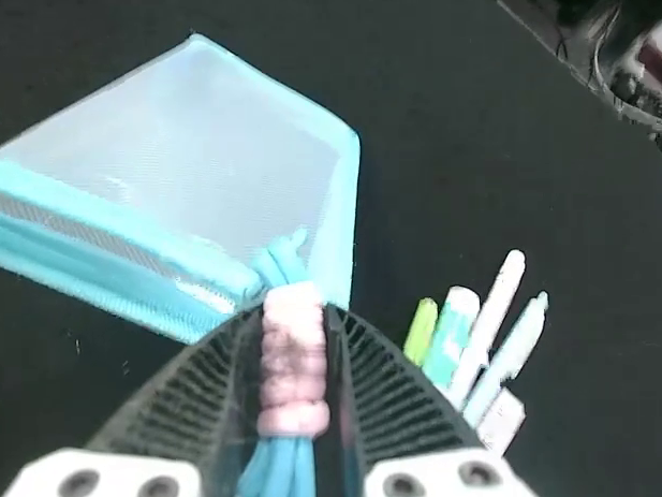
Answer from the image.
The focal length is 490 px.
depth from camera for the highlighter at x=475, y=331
about 30.9 cm
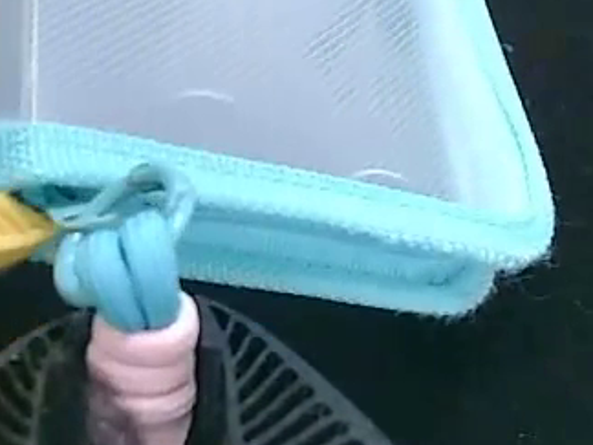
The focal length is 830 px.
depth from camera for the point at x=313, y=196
about 15.6 cm
